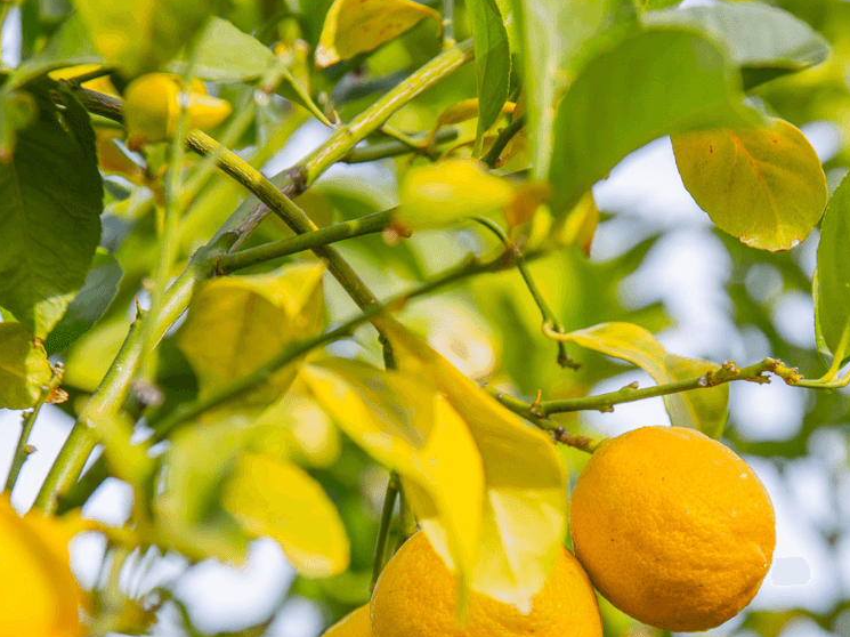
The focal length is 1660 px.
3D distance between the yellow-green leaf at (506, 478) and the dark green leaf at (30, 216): 158 millimeters.
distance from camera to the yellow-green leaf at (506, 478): 427 millimeters.
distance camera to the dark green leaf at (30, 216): 476 millimeters.
